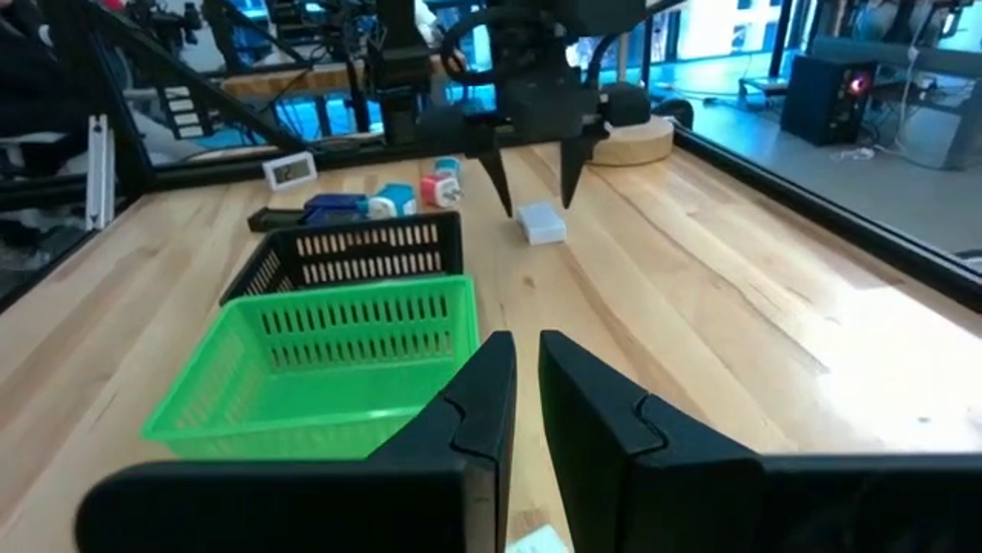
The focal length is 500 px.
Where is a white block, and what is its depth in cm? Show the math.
Location: (543, 225)
Edge pixels: (522, 226), (561, 221)
Apparent span = √((561 − 522)² + (226 − 221)²) = 39 px
Physical span ≈ 3.8 cm
Distance from the camera = focal length × physical span / apparent span = 500 × 3.8 / 39 = 48.7 cm
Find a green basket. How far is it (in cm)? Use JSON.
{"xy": [318, 367], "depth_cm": 32.7}
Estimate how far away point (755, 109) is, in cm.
397.7
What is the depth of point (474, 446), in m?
0.06
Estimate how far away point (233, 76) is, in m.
1.69
